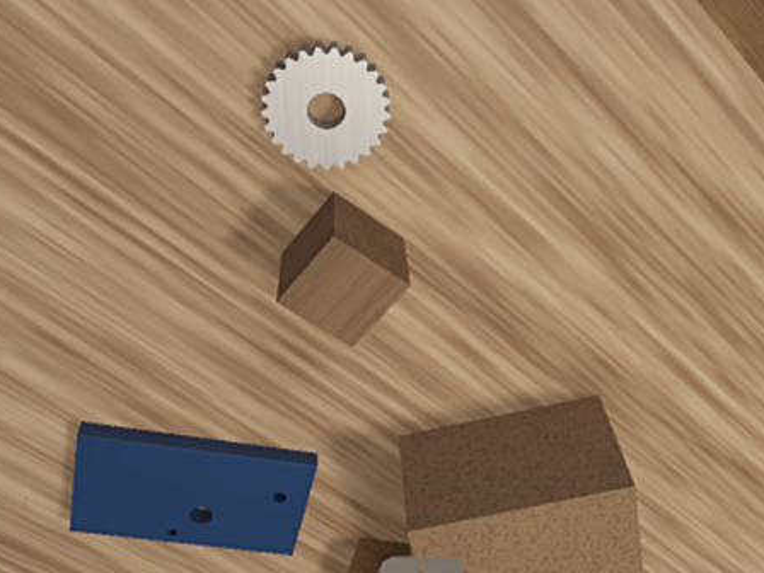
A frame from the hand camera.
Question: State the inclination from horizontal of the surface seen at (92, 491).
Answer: 0°

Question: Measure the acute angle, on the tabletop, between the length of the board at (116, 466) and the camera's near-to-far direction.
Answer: 72°

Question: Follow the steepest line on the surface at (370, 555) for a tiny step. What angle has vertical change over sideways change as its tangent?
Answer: 90°

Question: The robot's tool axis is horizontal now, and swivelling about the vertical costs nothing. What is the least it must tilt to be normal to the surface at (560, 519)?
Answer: 90°

